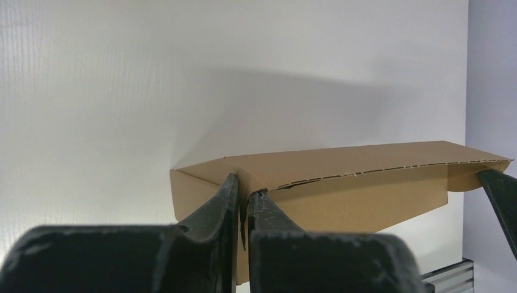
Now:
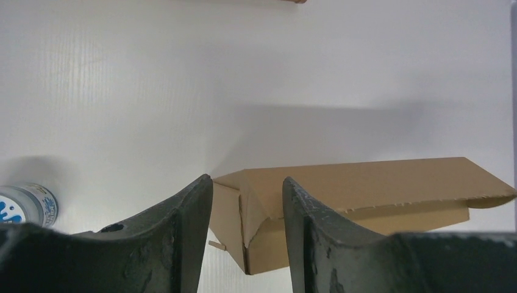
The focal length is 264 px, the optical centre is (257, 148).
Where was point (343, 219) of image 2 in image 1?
on the gripper
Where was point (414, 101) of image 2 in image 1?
[384, 82]
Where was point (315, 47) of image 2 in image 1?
[286, 21]
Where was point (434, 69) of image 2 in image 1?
[402, 49]
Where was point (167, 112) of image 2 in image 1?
[115, 93]
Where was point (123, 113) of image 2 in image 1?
[57, 95]
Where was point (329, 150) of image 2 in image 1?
[301, 134]
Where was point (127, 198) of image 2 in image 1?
[69, 199]
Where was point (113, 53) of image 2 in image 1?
[37, 17]
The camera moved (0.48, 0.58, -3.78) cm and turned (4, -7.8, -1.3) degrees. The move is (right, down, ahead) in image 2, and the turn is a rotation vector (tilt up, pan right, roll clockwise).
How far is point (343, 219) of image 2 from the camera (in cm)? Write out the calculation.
Match in image 1: it moves with the camera, so can't triangulate
Depth ≈ 8.6 cm
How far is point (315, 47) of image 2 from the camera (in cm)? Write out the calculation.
Match in image 1: (286, 21)
Lens distortion: small
Without the rotation = (286, 21) rotated by (-4, 7.8, 1.3) degrees = (324, 41)
Parallax in x = 324 - 315 = 9 px, too small to triangulate
Depth ≈ 43.2 cm
